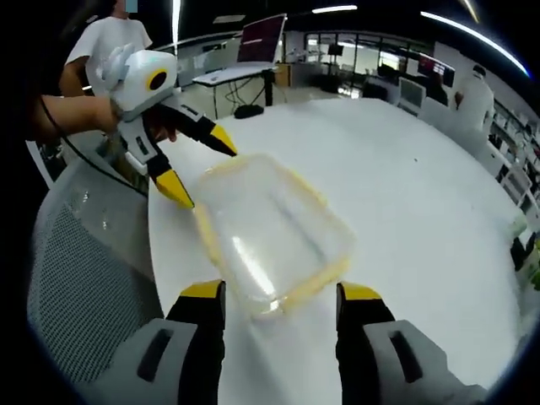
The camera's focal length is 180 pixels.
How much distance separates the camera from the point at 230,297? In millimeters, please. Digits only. 171
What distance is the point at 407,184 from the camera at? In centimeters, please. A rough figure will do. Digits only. 29
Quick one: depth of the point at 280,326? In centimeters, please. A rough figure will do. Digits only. 15
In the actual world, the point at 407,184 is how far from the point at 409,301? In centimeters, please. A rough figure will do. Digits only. 23
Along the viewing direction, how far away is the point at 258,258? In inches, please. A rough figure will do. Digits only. 8
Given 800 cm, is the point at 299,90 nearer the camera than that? yes
